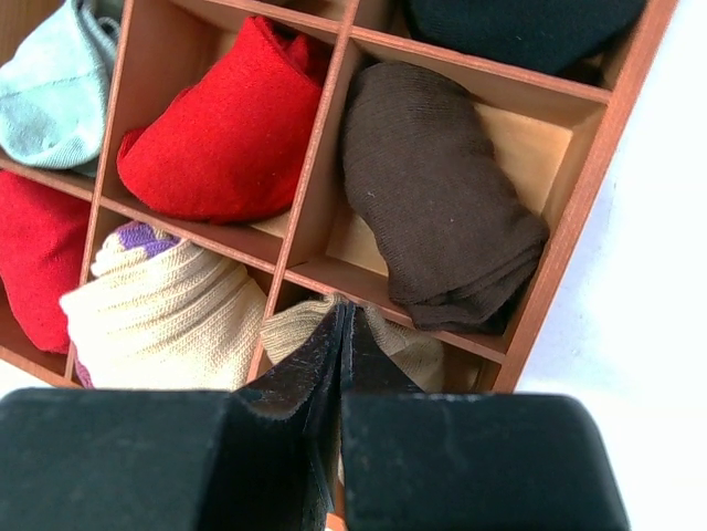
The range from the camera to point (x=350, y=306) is 5.5 inches.
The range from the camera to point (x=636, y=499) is 7.1 inches.
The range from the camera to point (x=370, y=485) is 1.2 inches.
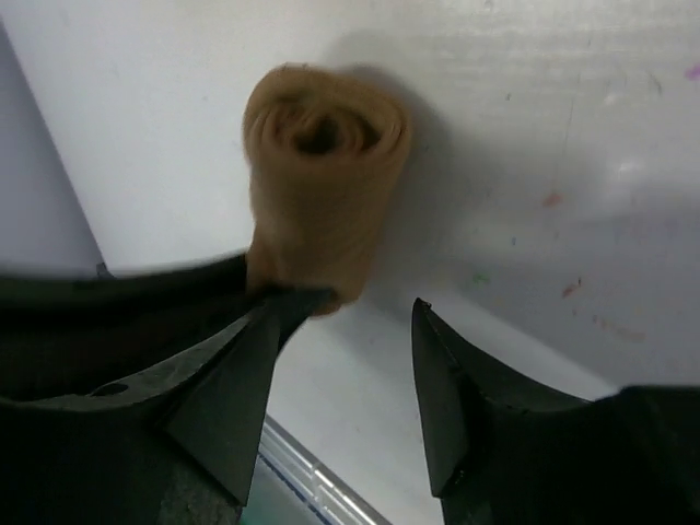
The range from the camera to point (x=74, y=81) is 14.8 inches.
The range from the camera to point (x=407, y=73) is 5.3 inches.
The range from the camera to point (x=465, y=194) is 5.4 inches.
